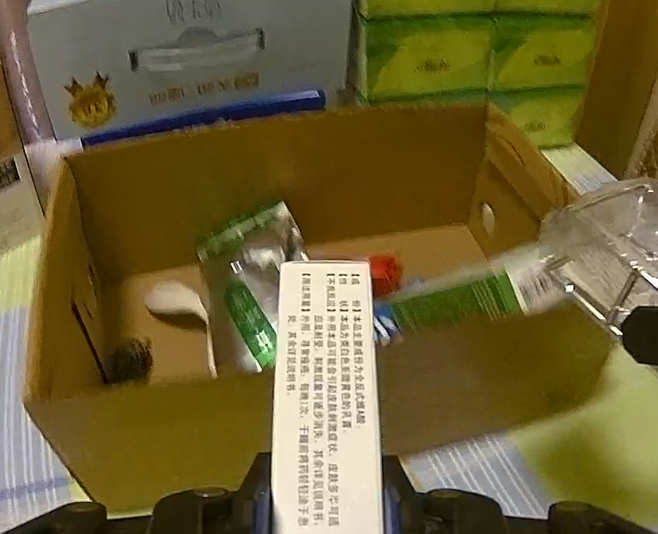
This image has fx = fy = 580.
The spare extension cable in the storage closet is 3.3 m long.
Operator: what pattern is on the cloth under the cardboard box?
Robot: stripes
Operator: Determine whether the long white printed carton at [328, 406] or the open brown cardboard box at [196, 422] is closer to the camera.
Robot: long white printed carton
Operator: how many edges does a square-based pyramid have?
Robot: A square-based pyramid has 8 edges.
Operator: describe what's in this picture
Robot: A gripper holds up a white carton with Chinese text in front of a cardboard box containing a spoon, a foil pouch and other small items, with more packages behind it.
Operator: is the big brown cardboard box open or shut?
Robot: open at the top
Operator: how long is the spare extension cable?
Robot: 3.3 m
